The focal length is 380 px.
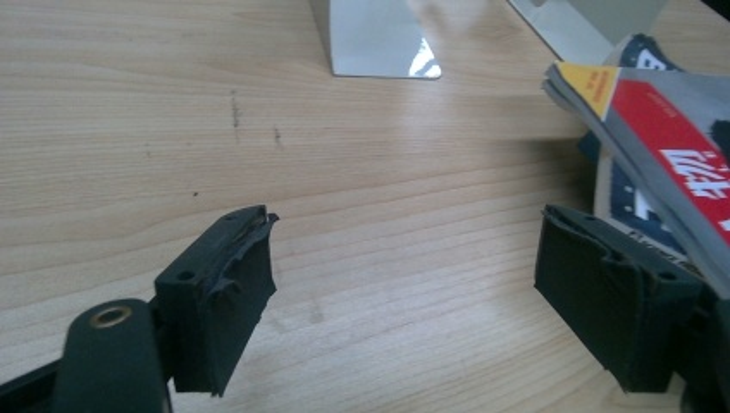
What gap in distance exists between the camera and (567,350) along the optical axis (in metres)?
0.177

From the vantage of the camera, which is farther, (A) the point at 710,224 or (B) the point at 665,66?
(B) the point at 665,66

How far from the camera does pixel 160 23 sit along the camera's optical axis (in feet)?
0.784

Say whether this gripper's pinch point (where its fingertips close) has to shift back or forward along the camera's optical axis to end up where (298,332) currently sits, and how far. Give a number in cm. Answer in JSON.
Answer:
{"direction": "forward", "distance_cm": 4.0}

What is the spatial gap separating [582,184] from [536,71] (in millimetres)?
119

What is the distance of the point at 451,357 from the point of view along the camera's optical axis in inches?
6.40

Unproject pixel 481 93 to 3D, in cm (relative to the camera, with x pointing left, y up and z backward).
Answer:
(-8.6, 8.4, -27.7)

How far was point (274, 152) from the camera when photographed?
20.2 cm

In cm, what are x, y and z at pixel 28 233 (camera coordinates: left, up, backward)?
(13.7, -1.1, -15.1)

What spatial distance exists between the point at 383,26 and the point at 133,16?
0.565 feet

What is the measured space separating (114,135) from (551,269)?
0.202 meters

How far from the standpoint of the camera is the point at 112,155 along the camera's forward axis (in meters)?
0.179

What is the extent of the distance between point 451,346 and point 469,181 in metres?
0.100

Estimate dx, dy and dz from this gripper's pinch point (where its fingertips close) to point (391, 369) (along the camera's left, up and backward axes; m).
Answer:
(-0.001, -0.060, -0.041)

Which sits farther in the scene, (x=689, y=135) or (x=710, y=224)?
(x=689, y=135)

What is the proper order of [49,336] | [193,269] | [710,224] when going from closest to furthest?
[193,269]
[49,336]
[710,224]

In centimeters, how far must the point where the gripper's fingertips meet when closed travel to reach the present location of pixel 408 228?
8.3

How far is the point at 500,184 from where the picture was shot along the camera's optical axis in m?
0.228

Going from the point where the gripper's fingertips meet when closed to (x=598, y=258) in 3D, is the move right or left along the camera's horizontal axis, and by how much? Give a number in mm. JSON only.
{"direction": "right", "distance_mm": 38}

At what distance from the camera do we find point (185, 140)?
193 mm

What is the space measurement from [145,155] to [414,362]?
16.0cm

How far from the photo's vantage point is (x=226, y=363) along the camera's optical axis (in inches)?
2.79

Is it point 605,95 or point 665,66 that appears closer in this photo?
point 605,95

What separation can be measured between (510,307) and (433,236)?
0.051 metres

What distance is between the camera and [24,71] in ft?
0.636

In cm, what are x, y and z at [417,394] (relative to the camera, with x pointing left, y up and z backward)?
(-2.1, -7.6, -15.1)

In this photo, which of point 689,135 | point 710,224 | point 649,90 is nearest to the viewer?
point 710,224
